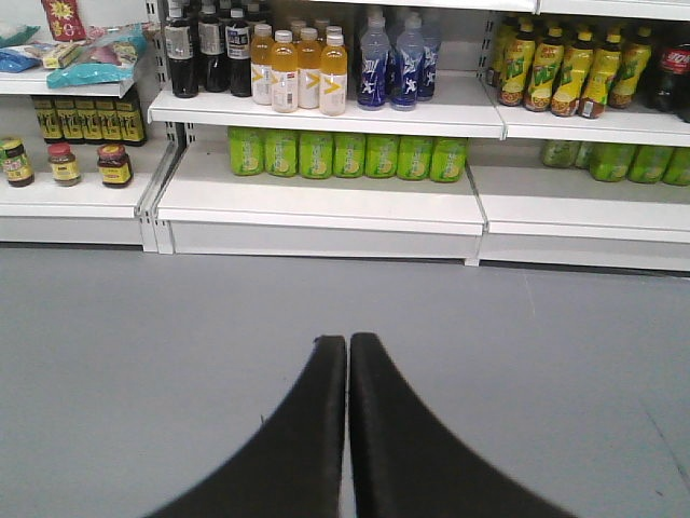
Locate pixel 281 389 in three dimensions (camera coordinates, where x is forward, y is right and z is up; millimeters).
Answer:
(1210, -142, -330)

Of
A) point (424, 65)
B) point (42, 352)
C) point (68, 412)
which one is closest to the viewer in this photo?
point (68, 412)

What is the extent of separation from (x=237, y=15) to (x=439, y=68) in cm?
63.1

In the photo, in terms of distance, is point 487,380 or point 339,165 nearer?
point 487,380

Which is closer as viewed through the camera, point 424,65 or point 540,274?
point 424,65

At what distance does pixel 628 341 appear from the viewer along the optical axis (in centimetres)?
138.3

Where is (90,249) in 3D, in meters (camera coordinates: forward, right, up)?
(1.555, -0.736, -0.020)

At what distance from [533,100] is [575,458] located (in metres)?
0.88

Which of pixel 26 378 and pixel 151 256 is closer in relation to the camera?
pixel 26 378

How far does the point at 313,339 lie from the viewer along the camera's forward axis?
4.369 ft

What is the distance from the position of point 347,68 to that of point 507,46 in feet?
1.42

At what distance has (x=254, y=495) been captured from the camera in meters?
0.06

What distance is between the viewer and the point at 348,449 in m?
0.11

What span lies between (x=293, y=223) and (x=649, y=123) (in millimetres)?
972

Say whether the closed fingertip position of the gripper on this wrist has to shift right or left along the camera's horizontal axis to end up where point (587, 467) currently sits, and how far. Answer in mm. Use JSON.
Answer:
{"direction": "right", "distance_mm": 491}

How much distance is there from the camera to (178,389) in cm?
119.6

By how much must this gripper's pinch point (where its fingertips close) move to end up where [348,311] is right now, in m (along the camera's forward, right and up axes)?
(1.293, 0.010, -0.151)

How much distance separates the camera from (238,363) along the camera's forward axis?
4.137ft

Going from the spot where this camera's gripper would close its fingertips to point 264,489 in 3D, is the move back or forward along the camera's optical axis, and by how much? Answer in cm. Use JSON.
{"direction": "back", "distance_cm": 5.7}

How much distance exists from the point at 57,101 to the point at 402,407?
1.79 m

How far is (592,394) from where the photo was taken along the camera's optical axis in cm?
124.4

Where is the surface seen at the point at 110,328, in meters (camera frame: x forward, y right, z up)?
(1.326, -0.577, -0.211)

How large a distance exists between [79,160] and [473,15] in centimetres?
123.8

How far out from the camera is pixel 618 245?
59.91 inches

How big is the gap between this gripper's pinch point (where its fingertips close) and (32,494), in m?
1.13

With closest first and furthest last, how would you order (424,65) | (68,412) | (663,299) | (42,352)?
(68,412) < (42,352) < (424,65) < (663,299)

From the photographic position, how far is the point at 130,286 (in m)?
1.45
